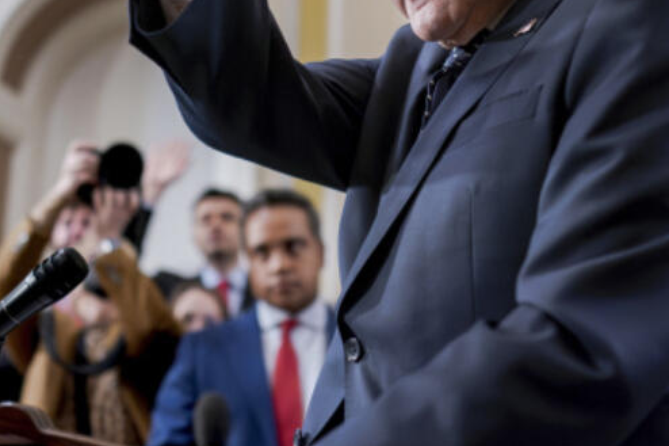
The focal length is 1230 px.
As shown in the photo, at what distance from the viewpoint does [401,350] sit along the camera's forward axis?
103 cm

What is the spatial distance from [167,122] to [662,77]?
23.8ft

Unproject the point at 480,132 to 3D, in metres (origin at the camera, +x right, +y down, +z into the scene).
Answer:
(0.12, -0.08, 1.06)

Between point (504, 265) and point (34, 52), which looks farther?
point (34, 52)

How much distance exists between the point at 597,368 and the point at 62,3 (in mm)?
7256

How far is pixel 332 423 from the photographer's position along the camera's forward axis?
1.07 meters

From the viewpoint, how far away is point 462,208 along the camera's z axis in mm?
1023

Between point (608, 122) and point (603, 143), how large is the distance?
22mm

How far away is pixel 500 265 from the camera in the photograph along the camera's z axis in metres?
0.99

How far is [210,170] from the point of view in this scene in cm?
782

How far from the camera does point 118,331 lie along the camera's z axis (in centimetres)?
331

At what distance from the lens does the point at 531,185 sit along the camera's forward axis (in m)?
1.00

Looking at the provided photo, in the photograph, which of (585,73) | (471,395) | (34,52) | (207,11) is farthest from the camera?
(34,52)

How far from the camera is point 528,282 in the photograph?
89 centimetres

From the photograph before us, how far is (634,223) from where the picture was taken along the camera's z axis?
2.93ft

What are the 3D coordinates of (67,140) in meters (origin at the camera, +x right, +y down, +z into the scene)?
(-1.80, -0.56, 8.19)

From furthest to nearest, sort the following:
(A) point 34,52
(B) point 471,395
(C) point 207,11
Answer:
(A) point 34,52 → (C) point 207,11 → (B) point 471,395

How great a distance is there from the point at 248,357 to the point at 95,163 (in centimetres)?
67

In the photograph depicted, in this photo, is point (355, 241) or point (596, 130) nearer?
point (596, 130)

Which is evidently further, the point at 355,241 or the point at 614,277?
the point at 355,241

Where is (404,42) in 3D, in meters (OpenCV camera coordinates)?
(0.08, -0.21, 1.42)

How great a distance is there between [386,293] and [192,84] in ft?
1.07

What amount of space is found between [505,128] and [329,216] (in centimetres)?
534
